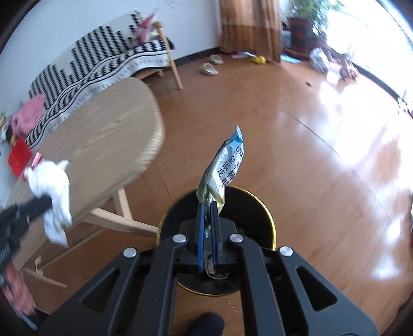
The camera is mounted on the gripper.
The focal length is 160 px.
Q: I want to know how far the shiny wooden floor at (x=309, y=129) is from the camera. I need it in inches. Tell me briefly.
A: Somewhere near 28.7 inches.
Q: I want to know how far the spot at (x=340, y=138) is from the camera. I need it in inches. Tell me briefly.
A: Somewhere near 25.8 inches.
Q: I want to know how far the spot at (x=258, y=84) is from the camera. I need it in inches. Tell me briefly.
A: Somewhere near 42.4 inches.
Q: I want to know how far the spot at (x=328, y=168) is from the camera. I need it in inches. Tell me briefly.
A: Somewhere near 22.8 inches.
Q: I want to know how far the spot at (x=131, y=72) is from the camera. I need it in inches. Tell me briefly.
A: Somewhere near 33.7 inches.
